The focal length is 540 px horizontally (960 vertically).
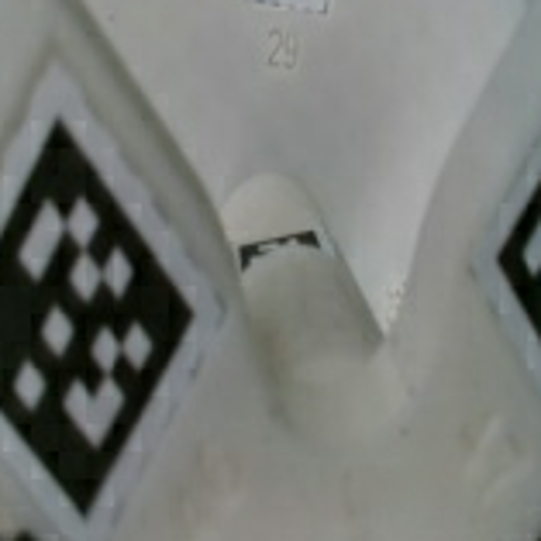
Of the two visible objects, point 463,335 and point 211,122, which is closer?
point 463,335

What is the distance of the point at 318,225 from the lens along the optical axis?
6.81 inches

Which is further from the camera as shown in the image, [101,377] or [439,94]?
[439,94]

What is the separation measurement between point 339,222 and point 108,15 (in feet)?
0.263

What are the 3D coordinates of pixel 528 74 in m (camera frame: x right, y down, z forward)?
(0.031, -0.013, 0.066)

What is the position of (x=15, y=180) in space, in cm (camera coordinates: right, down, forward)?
(-2.8, -0.5, 5.9)

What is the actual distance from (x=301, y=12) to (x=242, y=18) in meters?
0.018

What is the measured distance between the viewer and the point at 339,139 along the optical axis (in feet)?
0.572

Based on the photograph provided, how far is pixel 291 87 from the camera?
0.557ft

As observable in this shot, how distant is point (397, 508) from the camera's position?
7.0 cm

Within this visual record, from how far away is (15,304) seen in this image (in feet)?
0.199

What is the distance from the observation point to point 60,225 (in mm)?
60

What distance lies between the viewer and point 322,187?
0.176 meters

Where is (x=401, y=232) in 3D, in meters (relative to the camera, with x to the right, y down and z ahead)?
(0.044, -0.007, 0.183)

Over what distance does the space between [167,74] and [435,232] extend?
11.3cm

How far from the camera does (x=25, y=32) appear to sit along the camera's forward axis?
5.7 centimetres

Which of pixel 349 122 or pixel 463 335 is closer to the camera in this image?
pixel 463 335

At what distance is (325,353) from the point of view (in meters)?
0.084

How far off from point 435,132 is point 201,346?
13.3 cm
